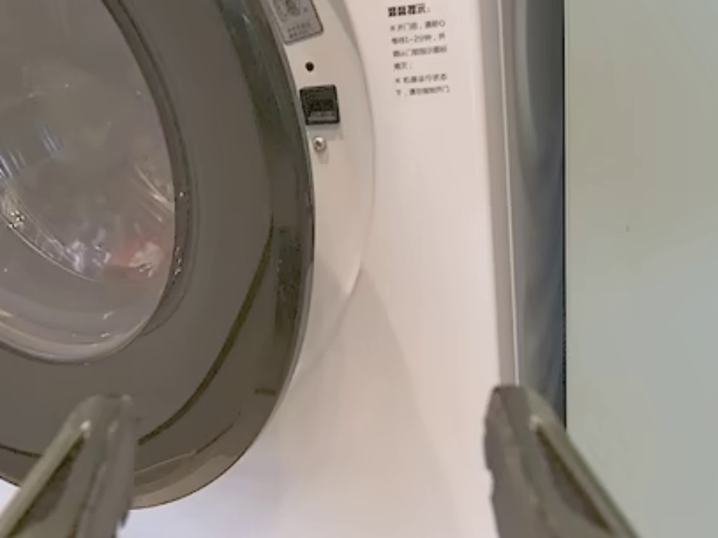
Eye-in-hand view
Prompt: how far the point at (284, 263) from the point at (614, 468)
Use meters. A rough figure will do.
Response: Approximately 0.25 m.

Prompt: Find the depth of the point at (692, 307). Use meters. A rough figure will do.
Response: It's about 0.49 m away.

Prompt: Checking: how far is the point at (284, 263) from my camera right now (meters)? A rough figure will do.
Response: Its depth is about 0.49 m.

